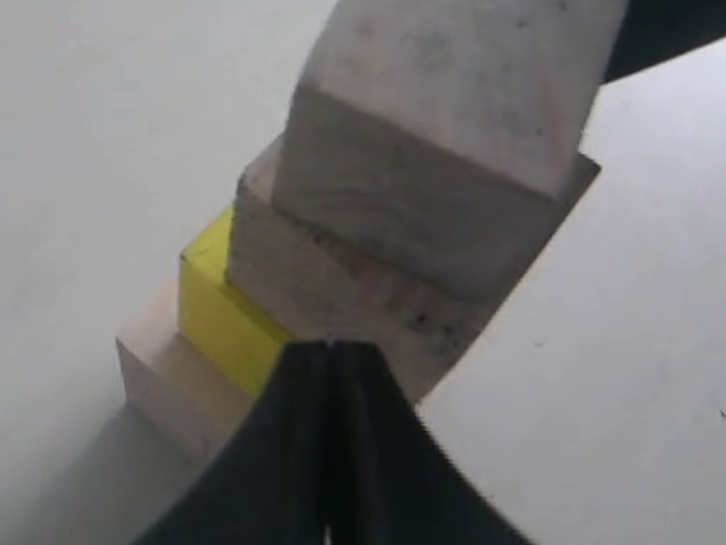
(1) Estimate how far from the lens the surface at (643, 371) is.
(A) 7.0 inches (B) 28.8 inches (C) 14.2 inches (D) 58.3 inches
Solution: (C)
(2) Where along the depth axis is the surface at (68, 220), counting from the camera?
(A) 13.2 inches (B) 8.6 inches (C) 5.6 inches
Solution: (A)
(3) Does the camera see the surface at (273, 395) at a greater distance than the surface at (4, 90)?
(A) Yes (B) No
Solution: (B)
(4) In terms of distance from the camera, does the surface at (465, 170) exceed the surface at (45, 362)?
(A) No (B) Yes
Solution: (A)
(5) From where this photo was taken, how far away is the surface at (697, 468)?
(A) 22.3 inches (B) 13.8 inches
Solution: (B)
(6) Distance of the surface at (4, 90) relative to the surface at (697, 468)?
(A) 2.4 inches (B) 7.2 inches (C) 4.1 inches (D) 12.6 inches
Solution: (D)
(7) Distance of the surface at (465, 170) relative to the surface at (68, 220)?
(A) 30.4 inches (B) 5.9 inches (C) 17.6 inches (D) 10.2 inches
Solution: (D)
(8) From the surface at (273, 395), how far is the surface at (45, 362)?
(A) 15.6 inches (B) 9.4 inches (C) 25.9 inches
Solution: (B)
